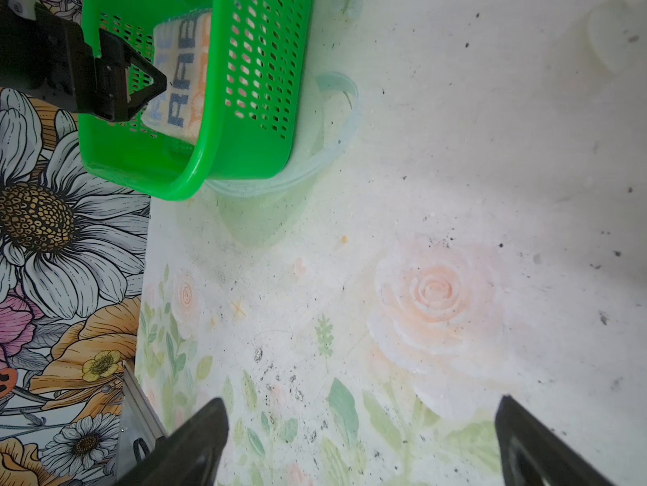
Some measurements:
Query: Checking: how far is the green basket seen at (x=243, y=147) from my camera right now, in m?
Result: The camera is 0.215 m from the green basket.
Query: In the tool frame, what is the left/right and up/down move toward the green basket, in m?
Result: Shift 0.091 m left and 0.063 m up.
